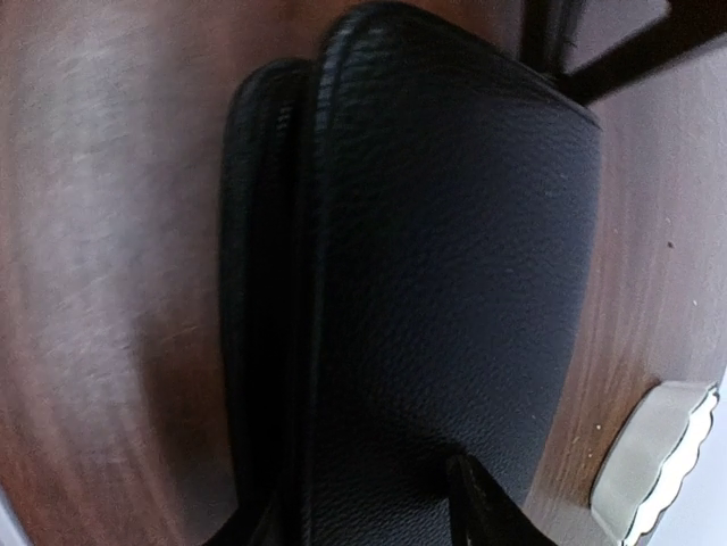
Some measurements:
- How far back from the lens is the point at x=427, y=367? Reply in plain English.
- Looking through the camera, the point at x=427, y=367 is about 7.9 centimetres away.
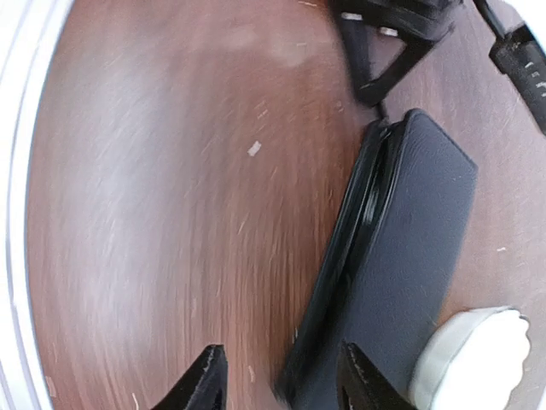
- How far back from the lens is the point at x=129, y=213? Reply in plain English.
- Looking through the camera, the point at x=129, y=213 is about 15.9 centimetres away.
